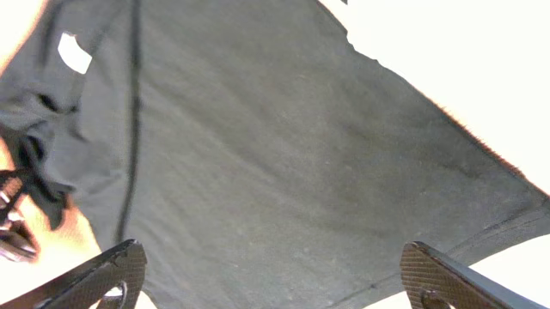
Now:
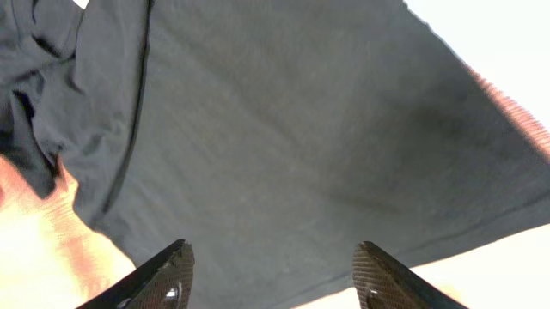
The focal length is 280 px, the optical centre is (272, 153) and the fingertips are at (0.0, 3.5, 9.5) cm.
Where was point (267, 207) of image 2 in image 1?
[263, 237]
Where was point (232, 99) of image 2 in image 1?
[216, 140]
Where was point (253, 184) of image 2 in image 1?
[247, 217]
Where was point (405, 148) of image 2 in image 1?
[379, 174]
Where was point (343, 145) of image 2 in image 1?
[322, 176]
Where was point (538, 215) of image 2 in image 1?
[519, 231]
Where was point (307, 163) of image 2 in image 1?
[292, 195]
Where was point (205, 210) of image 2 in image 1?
[209, 244]
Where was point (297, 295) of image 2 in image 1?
out of view
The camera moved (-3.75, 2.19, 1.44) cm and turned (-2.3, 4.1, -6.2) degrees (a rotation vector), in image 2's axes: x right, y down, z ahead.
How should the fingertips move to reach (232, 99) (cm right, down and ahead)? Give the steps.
Match in image 1: (216, 140)
Lens distortion: small
With the camera's turn undone = (216, 140) rotated by (2.3, -4.1, 6.2) degrees = (197, 121)
Disparity in x = 197 - 232 = -35 px
Pixels from centre = 197 - 272 = -75 px
Depth = (focal length × move right - pixels from centre × move ahead) / disparity = (280 × (-3.75) - (-75) × 1.44) / (-35) = (-1050 - (-108)) / (-35) = -942 / (-35) = 26.9 cm
Right of the camera = (x - centre x) × depth / focal length = (232 - 272) × 26.9 / 280 = -3.8 cm
Down from the camera = (y - centre y) × depth / focal length = (99 - 153) × 26.9 / 280 = -5.2 cm
Offset = (right, down, depth) - fingertips = (-3.8, -5.2, 26.9) - (0.0, 3.5, 9.5) = (-3.8, -8.7, 17.4) cm
Between the fingers? no
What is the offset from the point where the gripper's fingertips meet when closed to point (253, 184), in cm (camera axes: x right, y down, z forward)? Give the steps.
Match in image 1: (247, 217)
Lens distortion: small
With the camera's turn undone = (247, 217) rotated by (2.3, -4.1, 6.2) degrees = (221, 202)
Disparity in x = 221 - 253 = -32 px
Pixels from centre = 221 - 272 = -51 px
Depth = (focal length × move right - pixels from centre × move ahead) / disparity = (280 × (-3.75) - (-51) × 1.44) / (-32) = (-1050 - (-73.44)) / (-32) = -976.56 / (-32) = 30.5 cm
Right of the camera = (x - centre x) × depth / focal length = (253 - 272) × 30.5 / 280 = -2.1 cm
Down from the camera = (y - centre y) × depth / focal length = (184 - 153) × 30.5 / 280 = 3.4 cm
Offset = (right, down, depth) - fingertips = (-2.1, 3.4, 30.5) - (0.0, 3.5, 9.5) = (-2.1, -0.1, 21.0) cm
Between the fingers? no
